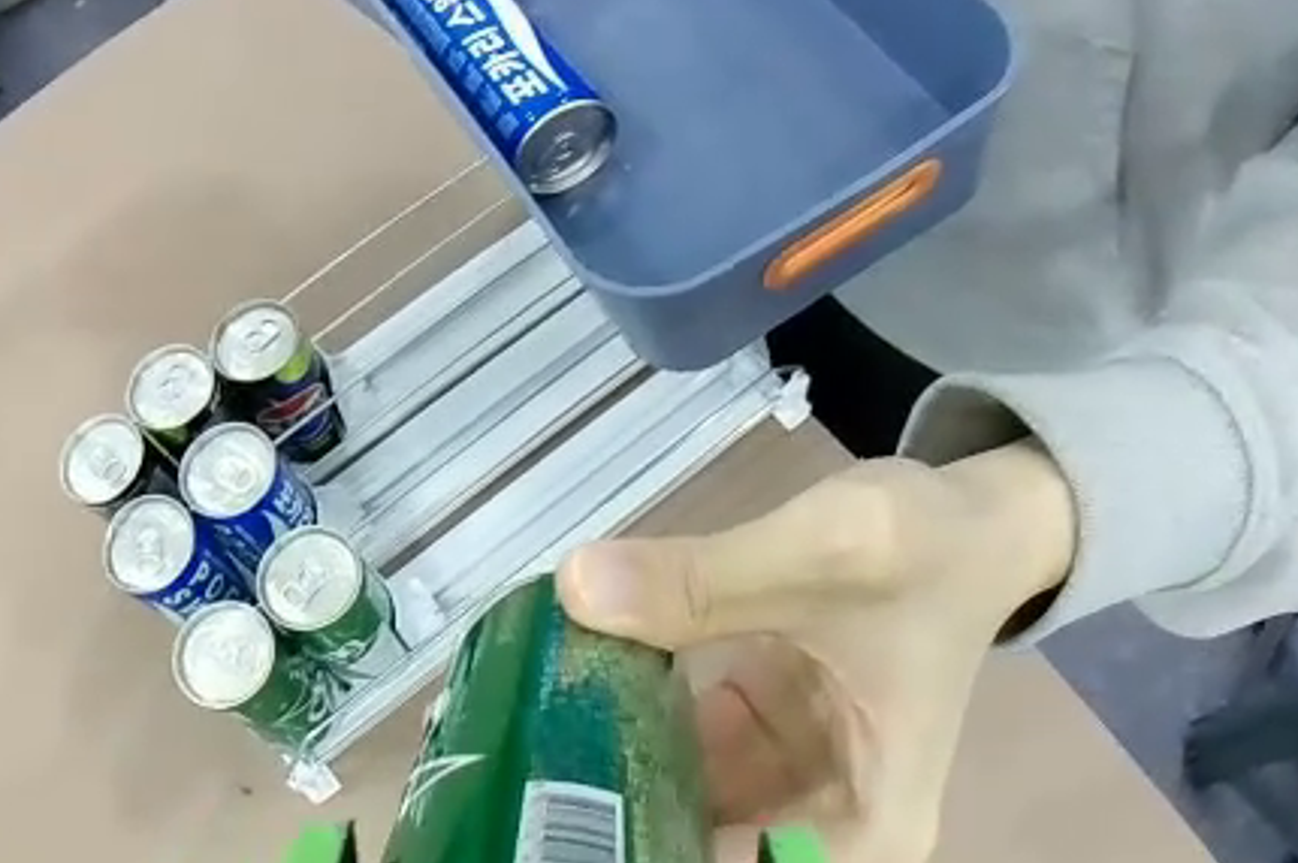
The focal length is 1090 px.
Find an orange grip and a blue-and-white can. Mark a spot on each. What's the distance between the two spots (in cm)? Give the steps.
Orange grip: at (885, 203), depth: about 39.1 cm
Blue-and-white can: at (233, 481), depth: about 52.4 cm
Offset across the image: about 30.3 cm
Depth offset = 52.4 - 39.1 = 13.3 cm
Distance = sqrt(offset across the image^2 + depth offset^2) = sqrt(30.3^2 + 13.3^2) = 33.1 cm
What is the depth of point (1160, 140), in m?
0.424
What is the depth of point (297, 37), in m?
0.799
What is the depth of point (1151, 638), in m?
1.468
